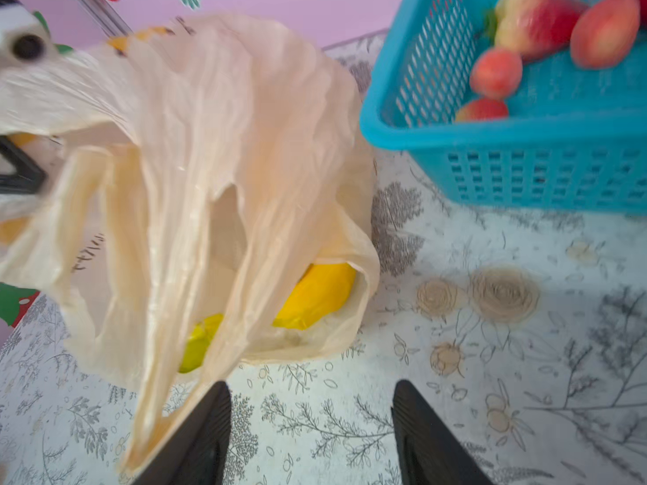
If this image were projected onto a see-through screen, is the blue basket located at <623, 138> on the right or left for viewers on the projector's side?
Right
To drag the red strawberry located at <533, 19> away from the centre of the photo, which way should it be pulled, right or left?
Right
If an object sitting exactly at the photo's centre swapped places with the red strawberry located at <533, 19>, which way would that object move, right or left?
Right
